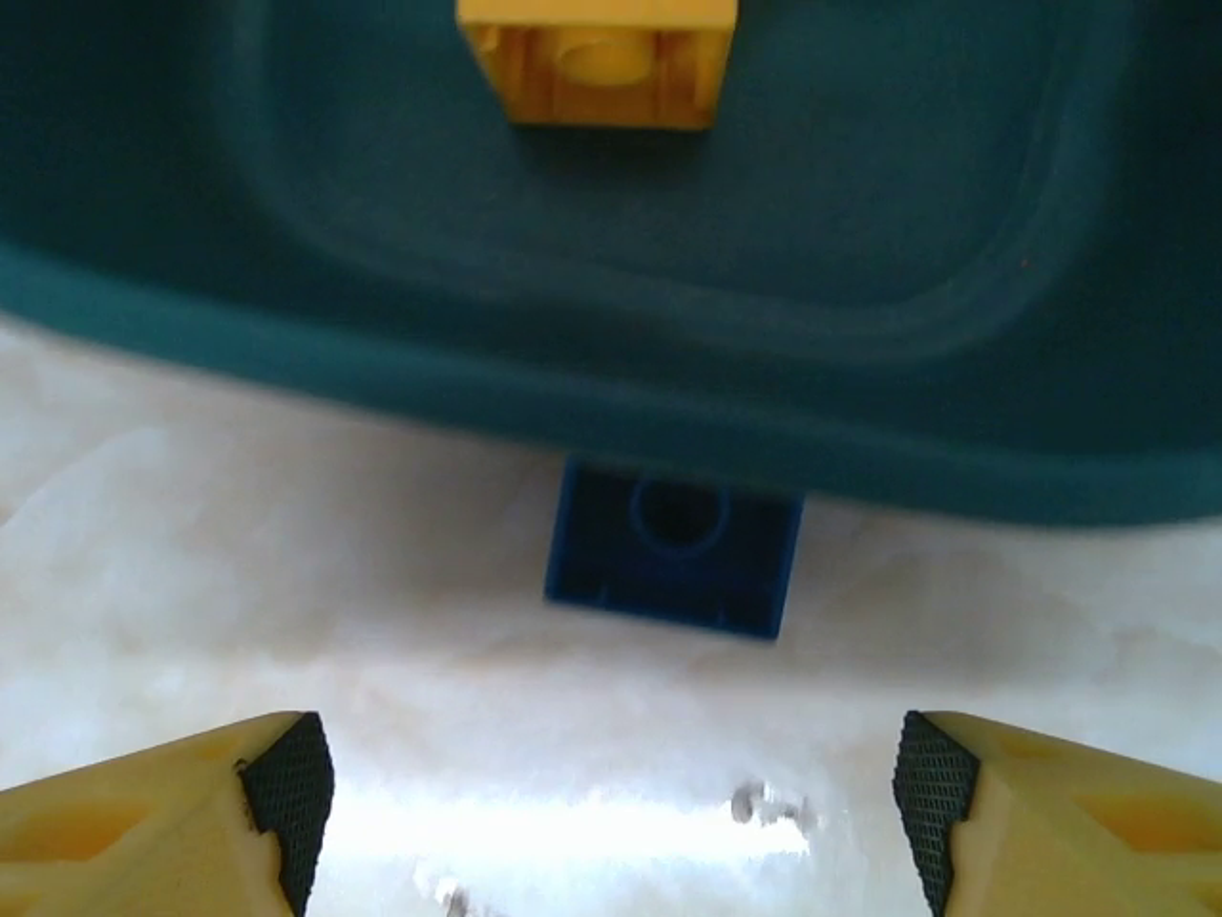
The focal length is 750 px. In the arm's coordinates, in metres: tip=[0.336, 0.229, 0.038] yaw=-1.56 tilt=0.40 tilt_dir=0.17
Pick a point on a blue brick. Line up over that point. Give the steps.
Blue brick: pixel (669, 554)
Where the gripper would land: (627, 670)
Gap right in the image: about 0.006 m
Gap up in the image: about 0.023 m
Image right, in the arm's axes = (cos(yaw), sin(yaw)) = (cos(-1.56), sin(-1.56)) = (0.011, -1.000)
Image up, in the arm's axes = (-sin(yaw), cos(yaw)) = (1.000, 0.011)
Move = gap right * image right + gap up * image up = 0.006 * (0.011, -1.000) + 0.023 * (1.000, 0.011) = (0.023, -0.006) m
Goal = tip + move = (0.336, 0.229) + (0.023, -0.006) = (0.359, 0.223) m
Distance to move = sqrt(0.023^2 + (-0.006)^2) = 0.024 m
Already lined up (within 0.02 m)? 0.024 >= 0.02, so no
